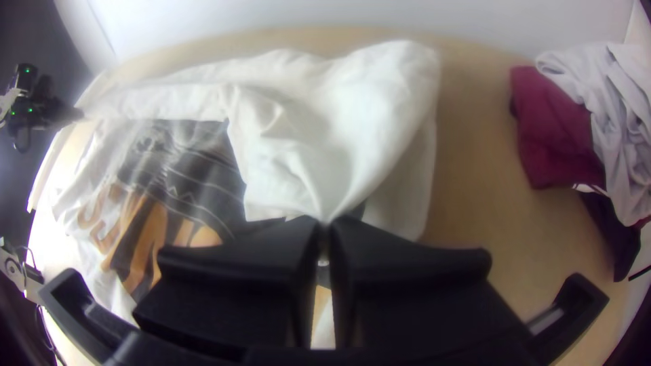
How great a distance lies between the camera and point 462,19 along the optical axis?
357 mm

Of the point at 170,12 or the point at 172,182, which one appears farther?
the point at 170,12

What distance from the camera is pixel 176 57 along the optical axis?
0.397 metres

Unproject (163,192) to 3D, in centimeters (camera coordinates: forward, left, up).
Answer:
(18.5, 15.8, -3.6)

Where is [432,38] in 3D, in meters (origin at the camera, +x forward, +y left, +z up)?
(0.309, -0.169, 0.185)

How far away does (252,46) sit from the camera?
0.348m

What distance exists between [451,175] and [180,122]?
0.282 metres

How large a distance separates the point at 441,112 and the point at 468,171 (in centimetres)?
7.4

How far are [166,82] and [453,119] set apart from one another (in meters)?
0.358

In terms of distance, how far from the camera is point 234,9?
0.462 m

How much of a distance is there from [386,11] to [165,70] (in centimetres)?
46.8

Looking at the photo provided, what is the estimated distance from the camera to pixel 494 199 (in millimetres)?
161

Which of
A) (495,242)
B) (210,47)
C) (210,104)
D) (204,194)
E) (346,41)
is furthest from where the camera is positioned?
(210,47)

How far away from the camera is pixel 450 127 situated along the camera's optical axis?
209 millimetres

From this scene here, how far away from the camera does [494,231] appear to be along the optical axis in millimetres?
146

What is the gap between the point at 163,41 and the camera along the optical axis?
0.573m

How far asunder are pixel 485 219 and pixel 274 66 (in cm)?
23.8

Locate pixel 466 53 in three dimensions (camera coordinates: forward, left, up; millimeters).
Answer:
(283, -213, 156)

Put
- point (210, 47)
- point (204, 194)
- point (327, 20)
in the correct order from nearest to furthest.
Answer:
point (204, 194)
point (210, 47)
point (327, 20)

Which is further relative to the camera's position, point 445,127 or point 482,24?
point 482,24

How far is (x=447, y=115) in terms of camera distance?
0.715ft

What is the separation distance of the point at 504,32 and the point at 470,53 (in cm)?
20.2

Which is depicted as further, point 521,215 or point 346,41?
point 346,41
